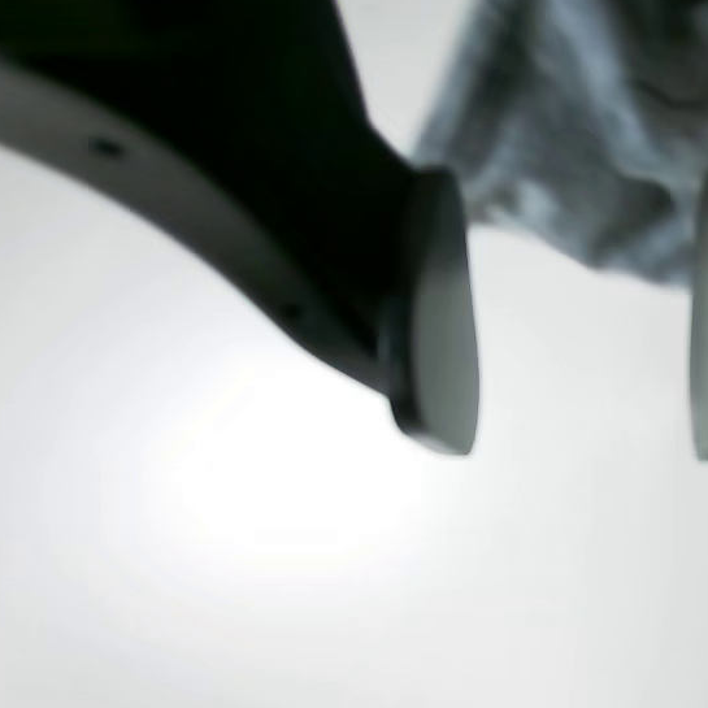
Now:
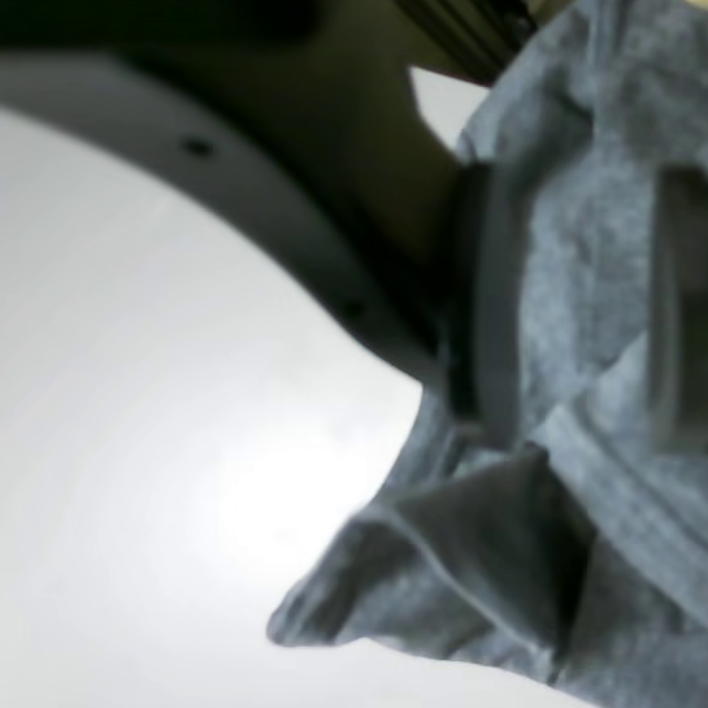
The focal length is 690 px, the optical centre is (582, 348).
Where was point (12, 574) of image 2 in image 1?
[21, 318]
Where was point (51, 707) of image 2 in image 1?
[84, 463]
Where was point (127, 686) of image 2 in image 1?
[186, 417]
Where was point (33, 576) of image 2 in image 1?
[49, 314]
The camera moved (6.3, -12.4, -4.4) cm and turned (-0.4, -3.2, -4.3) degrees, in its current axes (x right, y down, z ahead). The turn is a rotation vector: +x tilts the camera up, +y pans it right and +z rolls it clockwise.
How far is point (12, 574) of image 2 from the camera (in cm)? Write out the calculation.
Same point in image 1: (21, 318)
Lens distortion: too large to triangulate
Depth: about 30.2 cm
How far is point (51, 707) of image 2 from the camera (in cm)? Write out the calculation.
Same point in image 1: (84, 463)
Lens distortion: too large to triangulate
Depth: about 29.1 cm
